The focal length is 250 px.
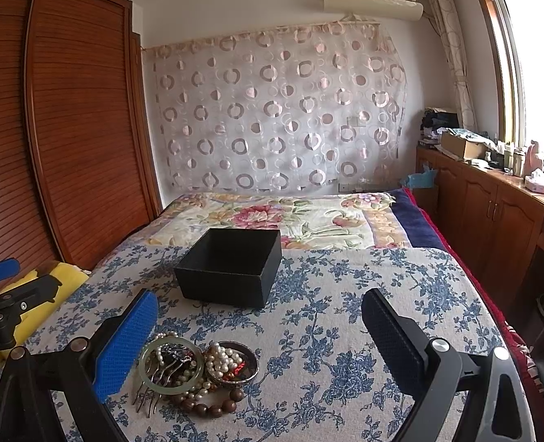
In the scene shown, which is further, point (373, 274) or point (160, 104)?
point (160, 104)

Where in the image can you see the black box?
(230, 267)

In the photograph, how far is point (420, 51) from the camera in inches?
62.22

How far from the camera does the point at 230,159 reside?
2.20 metres

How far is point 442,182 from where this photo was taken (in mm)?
1568

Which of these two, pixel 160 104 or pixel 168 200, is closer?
pixel 160 104

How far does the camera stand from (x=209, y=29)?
175.2 cm

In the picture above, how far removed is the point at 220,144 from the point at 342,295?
206.7cm

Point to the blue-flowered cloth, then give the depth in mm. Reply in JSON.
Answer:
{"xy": [342, 355], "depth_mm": 239}

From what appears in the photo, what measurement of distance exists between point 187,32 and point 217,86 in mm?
686

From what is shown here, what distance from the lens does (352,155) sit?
2062mm

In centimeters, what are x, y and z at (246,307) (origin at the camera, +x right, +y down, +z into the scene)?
(-3.4, 11.8, 32.6)

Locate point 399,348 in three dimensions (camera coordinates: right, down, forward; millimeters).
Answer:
(44, 43, 70)

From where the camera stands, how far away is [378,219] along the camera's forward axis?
1.18 meters

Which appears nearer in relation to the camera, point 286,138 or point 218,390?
point 218,390

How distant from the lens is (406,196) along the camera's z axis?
1.34 m

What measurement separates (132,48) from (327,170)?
1.79m

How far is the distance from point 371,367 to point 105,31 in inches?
63.35

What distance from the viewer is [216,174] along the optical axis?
7.457 ft
